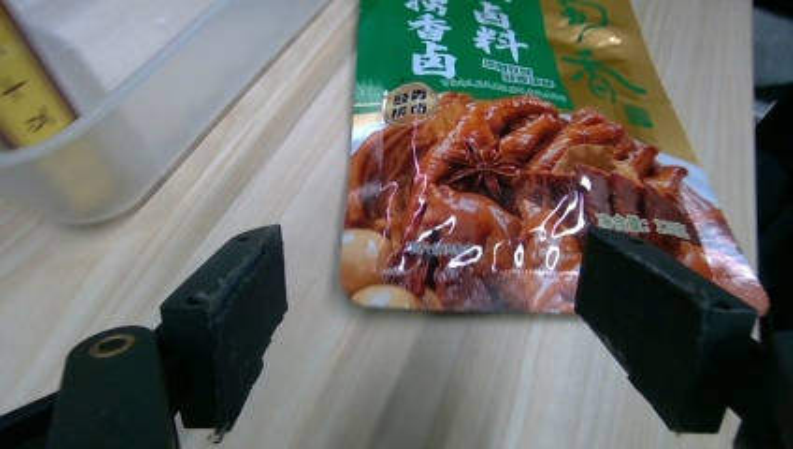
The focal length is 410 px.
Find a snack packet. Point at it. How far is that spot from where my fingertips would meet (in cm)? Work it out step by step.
Where the fingertips would meet: pixel (431, 251), depth ≈ 11.4 cm
Snack packet: pixel (520, 146), depth ≈ 17.2 cm
Ahead = object depth - fingertip depth = 17.2 - 11.4 = 5.8 cm
Right of the fingertips ≈ 4.3 cm
Down from the fingertips ≈ -4.1 cm
Total distance = √(ahead² + right² + down²) = √(5.8² + 4.3² + (-4.1)²) = 8.3 cm
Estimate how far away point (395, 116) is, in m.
0.18
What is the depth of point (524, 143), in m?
0.17
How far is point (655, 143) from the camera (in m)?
0.19
